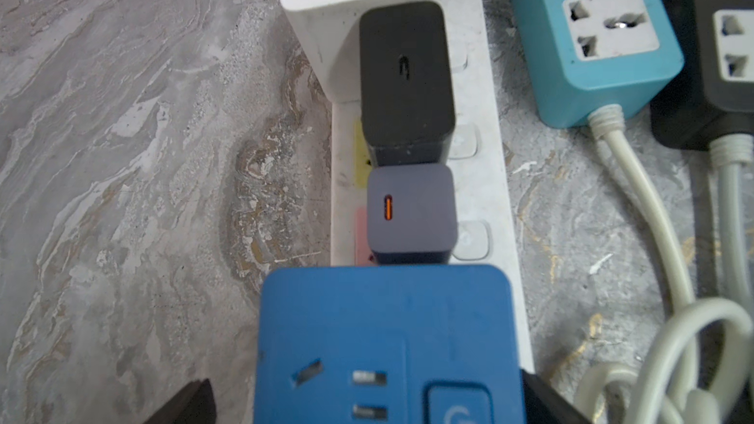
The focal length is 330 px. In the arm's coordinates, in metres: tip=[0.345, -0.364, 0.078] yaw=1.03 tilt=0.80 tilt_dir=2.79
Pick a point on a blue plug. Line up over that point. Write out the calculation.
Blue plug: pixel (388, 376)
Going straight down, the gripper lands at: (362, 390)
Error right in the image ≈ 0.010 m
Error up in the image ≈ 0.007 m
Image right, in the arm's axes = (cos(yaw), sin(yaw)) = (cos(1.03), sin(1.03)) = (0.515, 0.857)
Image up, in the arm's axes = (-sin(yaw), cos(yaw)) = (-0.857, 0.515)
Move = error right · image right + error up · image up = 0.010 · (0.515, 0.857) + 0.007 · (-0.857, 0.515) = (-0.001, 0.012) m
Target = tip + move = (0.345, -0.364) + (-0.001, 0.012) = (0.344, -0.352) m
Length of the move = √((-0.001)² + 0.012²) = 0.012 m
Lined up to begin with (within 0.02 m)? 0.012 < 0.02, so yes
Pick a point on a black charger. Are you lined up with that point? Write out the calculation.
Black charger: pixel (403, 74)
Going straight down, the gripper lands at: (362, 390)
Error right in the image ≈ 0.016 m
Error up in the image ≈ 0.089 m
Image right, in the arm's axes = (cos(yaw), sin(yaw)) = (cos(1.03), sin(1.03)) = (0.515, 0.857)
Image up, in the arm's axes = (-sin(yaw), cos(yaw)) = (-0.857, 0.515)
Move = error right · image right + error up · image up = 0.016 · (0.515, 0.857) + 0.089 · (-0.857, 0.515) = (-0.068, 0.060) m
Target = tip + move = (0.345, -0.364) + (-0.068, 0.060) = (0.277, -0.304) m
Length of the move = √((-0.068)² + 0.060²) = 0.091 m
Lined up (within 0.02 m)? 0.091 ≥ 0.02, so no
